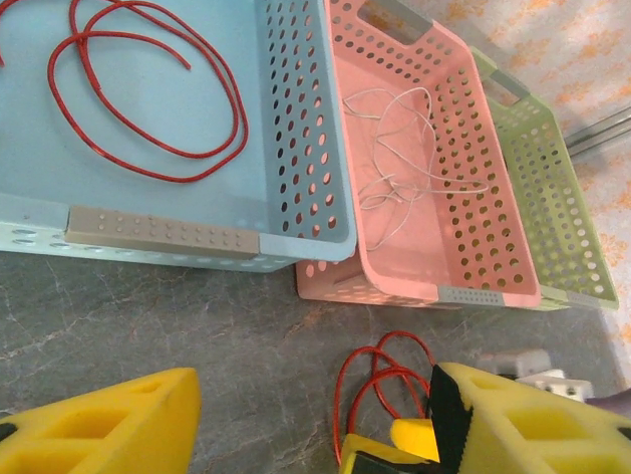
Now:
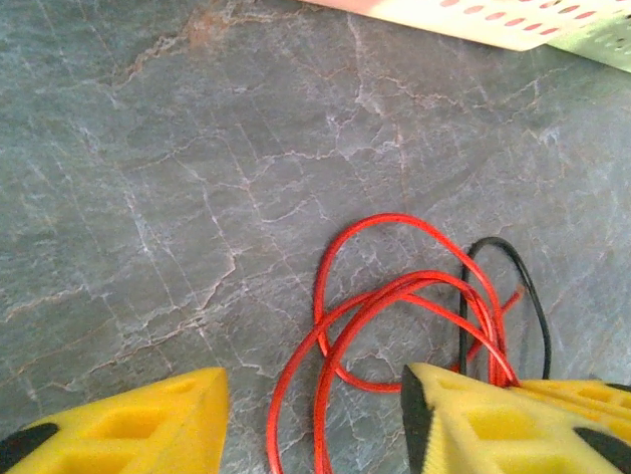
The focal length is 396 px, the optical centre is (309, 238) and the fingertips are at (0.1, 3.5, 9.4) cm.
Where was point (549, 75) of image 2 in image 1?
[472, 317]
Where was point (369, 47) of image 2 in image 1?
[375, 317]
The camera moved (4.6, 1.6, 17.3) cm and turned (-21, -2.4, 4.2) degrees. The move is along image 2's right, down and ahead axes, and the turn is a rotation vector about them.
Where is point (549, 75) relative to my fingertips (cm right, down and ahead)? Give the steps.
Match in image 1: (472, 317)
Lens distortion: small
Corrected for the turn = (472, 317) rotated by (21, 2.4, -4.2) degrees = (492, 157)
Parallax in y = 157 - 75 = 82 px
Pixels from centre = 157 - 238 = -81 px
Depth = (focal length * move down - pixels from centre * move ahead) / parallax = (396 * 1.6 - (-81) * 17.3) / 82 = (633.6 - (-1401.3)) / 82 = 2034.9 / 82 = 24.8 cm
Right of the camera ≈ 15.2 cm
Down from the camera ≈ -10.3 cm
From the fingertips = (right, down, depth) - fingertips = (15.2, -10.3, 24.8) - (0.1, 3.5, 9.4) = (15.1, -13.8, 15.4) cm
Is that point where the fingertips would close? no
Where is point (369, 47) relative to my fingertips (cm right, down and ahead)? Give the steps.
Match in image 1: (375, 317)
Lens distortion: small
Corrected for the turn = (375, 317) rotated by (21, 2.4, -4.2) degrees = (392, 165)
Parallax in y = 165 - 47 = 118 px
Pixels from centre = 165 - 238 = -73 px
Depth = (focal length * move down - pixels from centre * move ahead) / parallax = (396 * 1.6 - (-73) * 17.3) / 118 = (633.6 - (-1262.9)) / 118 = 1896.5 / 118 = 16.1 cm
Right of the camera = (x - centre x) * depth / focal length = (369 - 309) * 16.1 / 396 = 2.4 cm
Down from the camera = (y - centre y) * depth / focal length = (47 - 238) * 16.1 / 396 = -7.8 cm
From the fingertips = (right, down, depth) - fingertips = (2.4, -7.8, 16.1) - (0.1, 3.5, 9.4) = (2.3, -11.3, 6.7) cm
Is that point where the fingertips would close? no
